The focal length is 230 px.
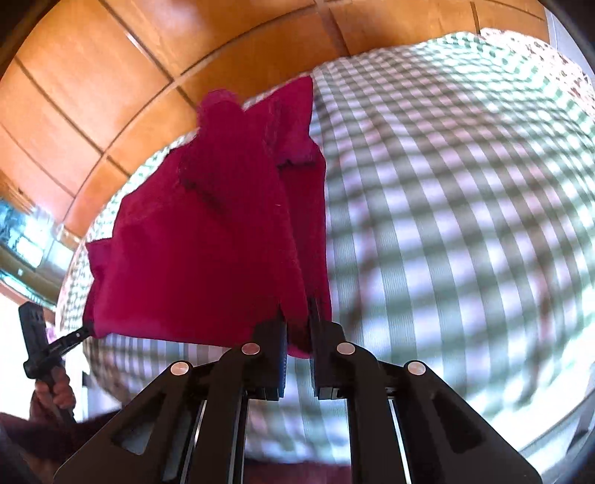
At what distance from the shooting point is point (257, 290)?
0.480 feet

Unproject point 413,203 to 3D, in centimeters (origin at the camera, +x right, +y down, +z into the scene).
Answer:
(7.6, -2.9, 13.9)

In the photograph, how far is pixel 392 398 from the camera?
6.3cm

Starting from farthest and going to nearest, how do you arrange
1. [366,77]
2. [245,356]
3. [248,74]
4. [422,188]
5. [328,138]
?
1. [248,74]
2. [366,77]
3. [328,138]
4. [422,188]
5. [245,356]

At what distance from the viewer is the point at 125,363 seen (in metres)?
0.18

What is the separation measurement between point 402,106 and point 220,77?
452 mm

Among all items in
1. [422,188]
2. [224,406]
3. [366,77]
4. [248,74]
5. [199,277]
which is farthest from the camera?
[248,74]

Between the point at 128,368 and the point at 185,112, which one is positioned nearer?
the point at 128,368

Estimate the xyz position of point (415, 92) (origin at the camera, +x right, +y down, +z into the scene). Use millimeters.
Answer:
(138, -185, 203)

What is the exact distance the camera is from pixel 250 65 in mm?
397

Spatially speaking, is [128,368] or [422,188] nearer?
[422,188]

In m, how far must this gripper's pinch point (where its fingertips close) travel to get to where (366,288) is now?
0.04

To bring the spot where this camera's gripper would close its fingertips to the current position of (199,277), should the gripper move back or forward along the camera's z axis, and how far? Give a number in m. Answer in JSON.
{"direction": "forward", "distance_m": 0.043}

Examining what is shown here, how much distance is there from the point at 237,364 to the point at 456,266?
123 mm

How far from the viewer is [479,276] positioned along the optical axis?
0.10 meters

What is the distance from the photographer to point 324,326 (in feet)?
0.30

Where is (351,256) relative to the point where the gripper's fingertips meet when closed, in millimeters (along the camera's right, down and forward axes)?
(31, -31, 11)

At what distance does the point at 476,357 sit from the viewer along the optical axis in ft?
0.27

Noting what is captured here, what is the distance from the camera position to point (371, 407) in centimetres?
4.9

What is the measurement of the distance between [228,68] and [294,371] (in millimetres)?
587

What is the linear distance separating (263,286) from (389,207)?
3.90 inches

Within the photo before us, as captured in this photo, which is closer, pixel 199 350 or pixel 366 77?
pixel 199 350

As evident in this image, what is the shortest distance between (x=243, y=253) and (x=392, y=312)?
0.11 meters

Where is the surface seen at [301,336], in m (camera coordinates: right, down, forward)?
(0.001, 0.042, 0.102)

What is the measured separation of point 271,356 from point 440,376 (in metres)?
0.09

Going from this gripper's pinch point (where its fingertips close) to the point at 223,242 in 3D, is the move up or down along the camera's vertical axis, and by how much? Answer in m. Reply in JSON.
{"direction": "up", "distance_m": 0.040}

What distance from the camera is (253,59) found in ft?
1.26
